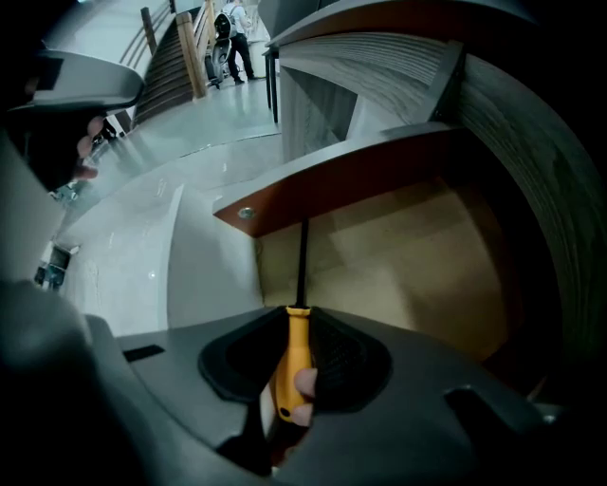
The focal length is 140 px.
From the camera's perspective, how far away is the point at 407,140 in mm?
67

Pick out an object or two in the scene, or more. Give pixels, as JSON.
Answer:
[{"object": "black shaft", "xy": [302, 262]}, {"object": "open drawer", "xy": [407, 276]}, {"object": "grey desk", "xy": [379, 71]}, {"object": "screwdriver", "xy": [290, 353]}]

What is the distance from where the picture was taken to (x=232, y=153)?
0.671 meters

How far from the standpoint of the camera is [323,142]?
2.099 ft

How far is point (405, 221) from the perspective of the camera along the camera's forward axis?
4.06 inches

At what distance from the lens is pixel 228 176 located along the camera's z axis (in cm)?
78.3

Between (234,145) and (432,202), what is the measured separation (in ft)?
2.809

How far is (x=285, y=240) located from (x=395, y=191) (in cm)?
11.1

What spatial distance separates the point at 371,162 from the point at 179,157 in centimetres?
97.7

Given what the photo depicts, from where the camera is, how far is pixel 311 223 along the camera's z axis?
0.131 meters

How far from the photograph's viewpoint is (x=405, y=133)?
0.064m

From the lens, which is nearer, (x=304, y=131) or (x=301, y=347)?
(x=301, y=347)

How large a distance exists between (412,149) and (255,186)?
0.356ft

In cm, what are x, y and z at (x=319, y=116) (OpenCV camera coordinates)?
(7.5, -55.9, 53.0)

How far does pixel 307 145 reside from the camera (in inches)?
26.05

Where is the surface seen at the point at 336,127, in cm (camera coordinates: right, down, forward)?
(16.7, -55.7, 59.7)

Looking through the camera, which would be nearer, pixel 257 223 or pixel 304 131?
pixel 257 223

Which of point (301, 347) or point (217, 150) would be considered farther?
point (217, 150)
